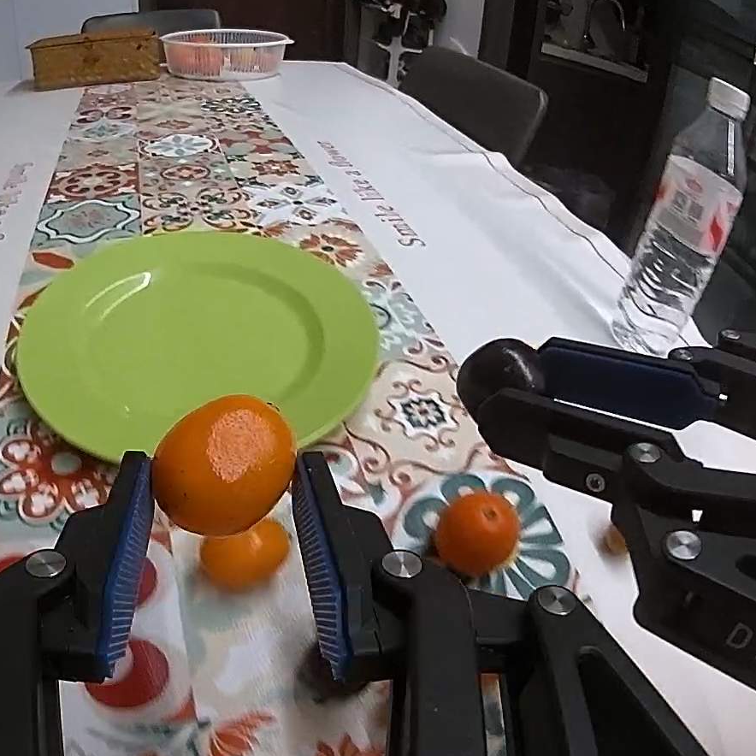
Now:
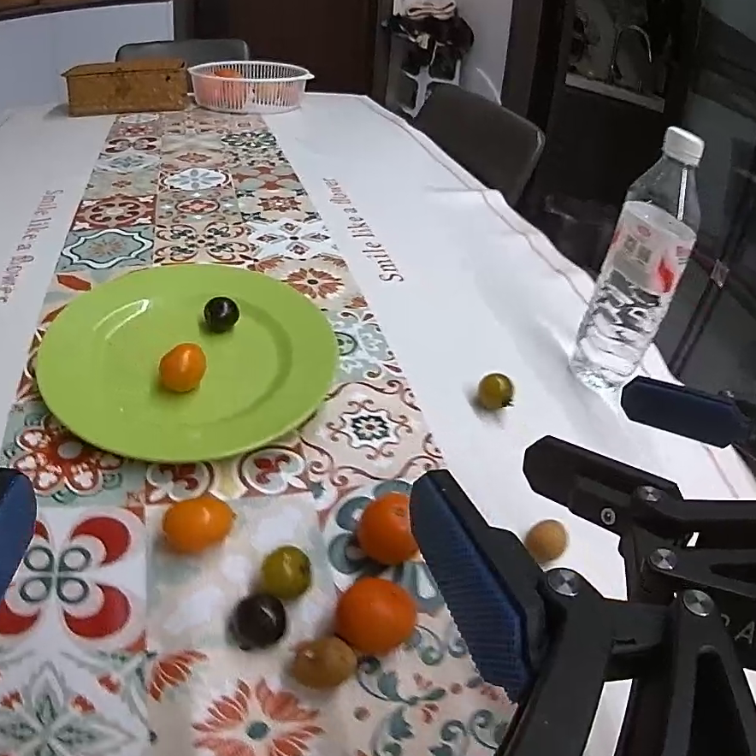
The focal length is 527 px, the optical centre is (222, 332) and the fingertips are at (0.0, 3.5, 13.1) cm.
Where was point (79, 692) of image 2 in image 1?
out of view
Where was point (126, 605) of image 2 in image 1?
[163, 661]
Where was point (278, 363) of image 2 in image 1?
[307, 343]
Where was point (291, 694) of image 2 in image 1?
[382, 749]
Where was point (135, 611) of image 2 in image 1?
[175, 668]
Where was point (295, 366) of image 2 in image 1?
[329, 345]
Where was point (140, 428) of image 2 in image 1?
[152, 431]
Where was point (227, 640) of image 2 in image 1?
[297, 694]
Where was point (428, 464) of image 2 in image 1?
[492, 452]
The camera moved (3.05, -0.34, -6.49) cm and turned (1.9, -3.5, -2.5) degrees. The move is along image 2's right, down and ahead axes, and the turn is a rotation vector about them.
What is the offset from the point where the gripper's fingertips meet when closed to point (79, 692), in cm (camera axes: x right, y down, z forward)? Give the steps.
In image 1: out of view, so can't triangulate
Depth ≈ 20.1 cm
Right of the camera ≈ -6.8 cm
Down from the camera ≈ 17.1 cm
Offset = (right, down, depth) − fingertips = (-6.8, 17.1, 20.1) − (0.0, 3.5, 13.1) = (-6.8, 13.6, 7.0) cm
Is that point where the fingertips would close? no
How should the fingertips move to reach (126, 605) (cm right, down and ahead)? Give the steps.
In image 1: (163, 661)
Lens distortion: too large to triangulate
Depth ≈ 24.2 cm
Right of the camera ≈ -4.9 cm
Down from the camera ≈ 14.1 cm
Offset = (right, down, depth) − fingertips = (-4.9, 14.1, 24.2) − (0.0, 3.5, 13.1) = (-4.9, 10.6, 11.1) cm
Is that point where the fingertips would close? no
